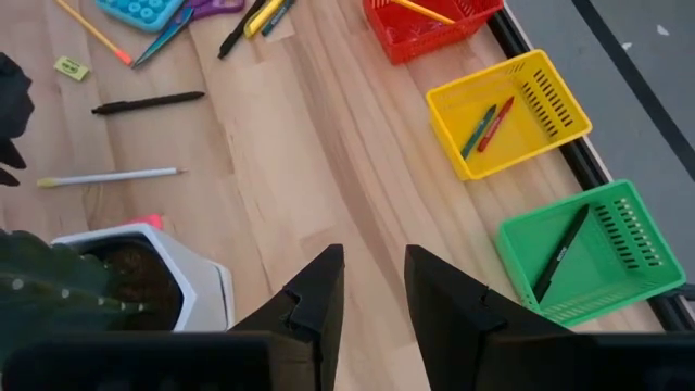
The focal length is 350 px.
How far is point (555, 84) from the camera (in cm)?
40.1
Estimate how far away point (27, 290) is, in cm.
15.5
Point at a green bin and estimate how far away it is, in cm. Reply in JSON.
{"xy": [636, 288], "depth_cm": 35.6}
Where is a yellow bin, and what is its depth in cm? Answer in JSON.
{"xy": [451, 103], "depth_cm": 42.9}
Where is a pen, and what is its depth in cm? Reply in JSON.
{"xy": [559, 255], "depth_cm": 39.4}
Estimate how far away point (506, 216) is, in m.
0.416
